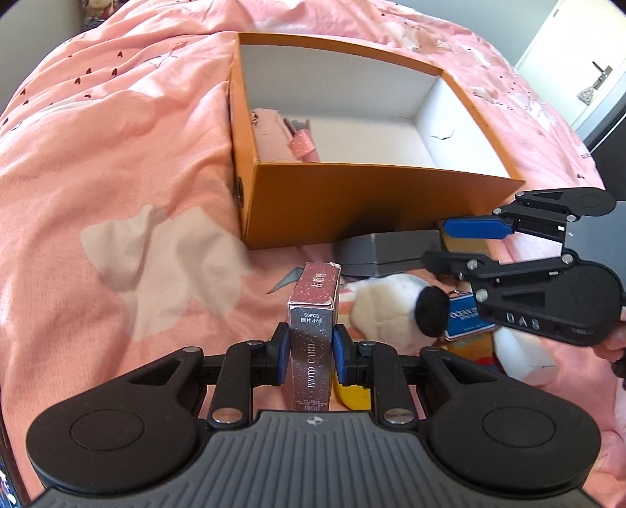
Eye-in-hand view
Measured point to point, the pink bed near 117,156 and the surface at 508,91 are 1.013 metres apart.
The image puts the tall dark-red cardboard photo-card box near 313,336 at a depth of 0.125 metres.
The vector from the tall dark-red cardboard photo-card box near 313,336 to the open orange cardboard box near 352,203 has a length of 0.124 metres.
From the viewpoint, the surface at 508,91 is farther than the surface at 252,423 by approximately 0.594 metres.
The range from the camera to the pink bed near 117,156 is 0.197 metres.
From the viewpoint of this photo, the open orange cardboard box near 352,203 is 0.218 metres away.
